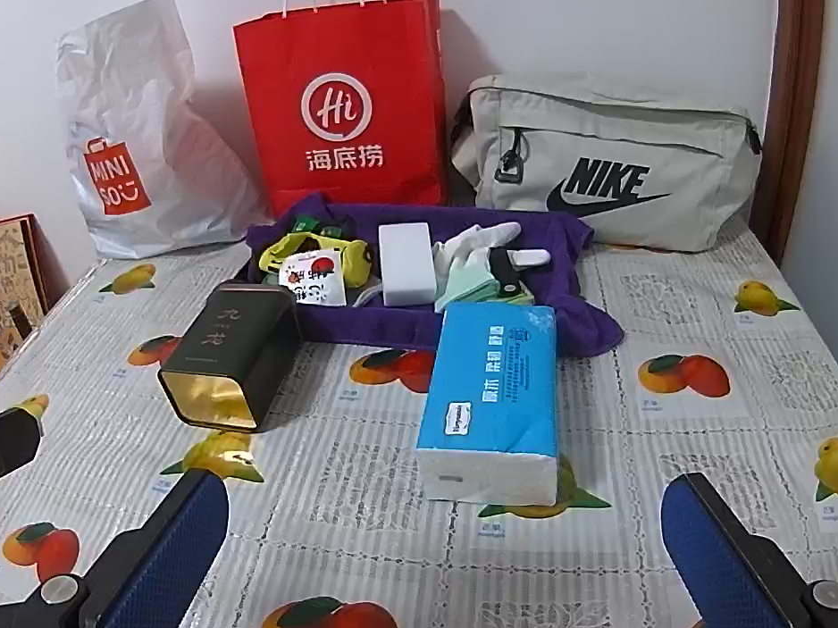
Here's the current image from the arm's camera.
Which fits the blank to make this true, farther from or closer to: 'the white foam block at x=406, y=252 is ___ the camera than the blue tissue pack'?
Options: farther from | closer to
farther from
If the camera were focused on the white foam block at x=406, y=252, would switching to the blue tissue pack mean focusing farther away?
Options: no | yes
no
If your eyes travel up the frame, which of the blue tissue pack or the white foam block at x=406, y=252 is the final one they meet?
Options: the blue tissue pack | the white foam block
the white foam block
